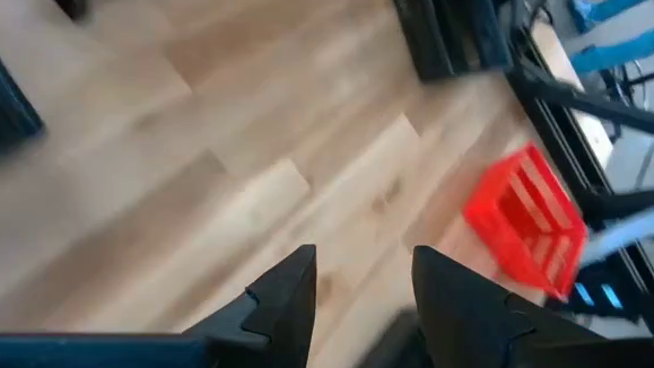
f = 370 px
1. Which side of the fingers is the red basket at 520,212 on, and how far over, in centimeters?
22.3 cm to the right
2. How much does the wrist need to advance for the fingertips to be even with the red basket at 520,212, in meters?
~0.340 m
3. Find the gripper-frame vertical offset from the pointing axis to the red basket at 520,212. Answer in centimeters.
12.1 cm down
